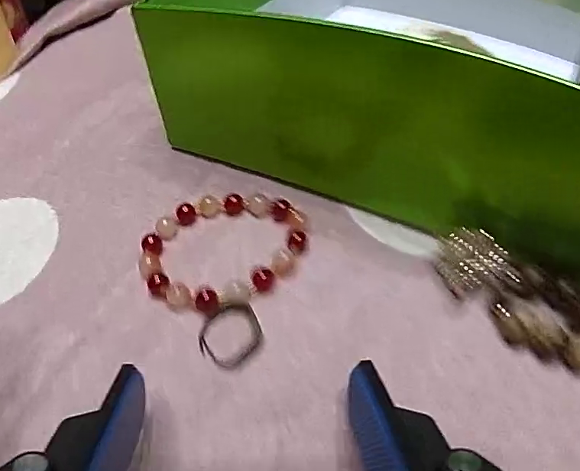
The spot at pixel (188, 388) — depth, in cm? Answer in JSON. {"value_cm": 13.5}
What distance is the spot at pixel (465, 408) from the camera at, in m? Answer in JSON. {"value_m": 0.125}
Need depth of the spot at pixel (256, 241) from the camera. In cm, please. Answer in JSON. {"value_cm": 17.5}
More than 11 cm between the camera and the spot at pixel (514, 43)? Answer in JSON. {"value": true}
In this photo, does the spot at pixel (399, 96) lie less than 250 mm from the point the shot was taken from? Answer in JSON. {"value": true}
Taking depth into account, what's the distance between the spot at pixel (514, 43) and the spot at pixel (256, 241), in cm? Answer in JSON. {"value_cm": 24.1}
